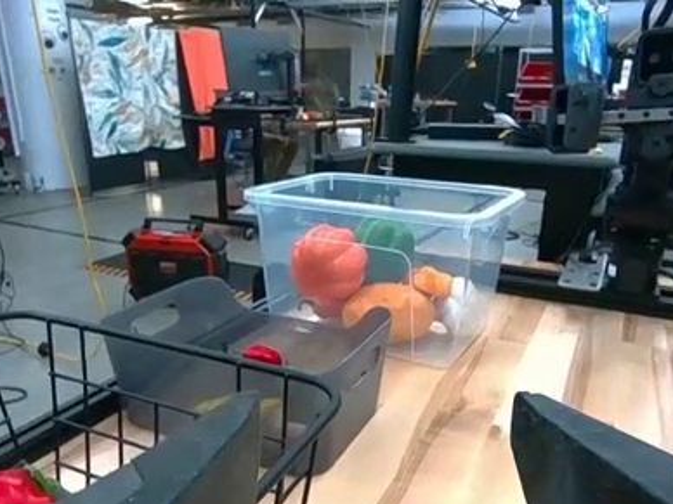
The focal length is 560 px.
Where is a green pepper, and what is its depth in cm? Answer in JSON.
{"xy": [385, 236], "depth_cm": 50.2}
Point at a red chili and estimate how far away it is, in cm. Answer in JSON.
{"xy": [4, 496], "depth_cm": 25.8}
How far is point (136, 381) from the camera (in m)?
0.41
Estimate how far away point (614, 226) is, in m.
0.64
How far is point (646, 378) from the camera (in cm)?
51.6
